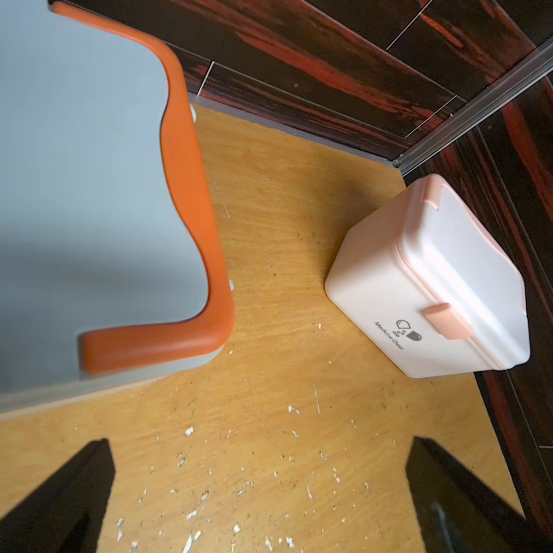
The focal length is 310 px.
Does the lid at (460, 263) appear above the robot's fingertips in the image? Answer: yes
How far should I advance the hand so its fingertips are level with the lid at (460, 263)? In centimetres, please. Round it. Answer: roughly 25 centimetres
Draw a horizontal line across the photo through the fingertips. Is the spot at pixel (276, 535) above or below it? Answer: below
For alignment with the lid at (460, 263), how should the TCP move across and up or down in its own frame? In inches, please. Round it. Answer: right by 9 inches, down by 2 inches
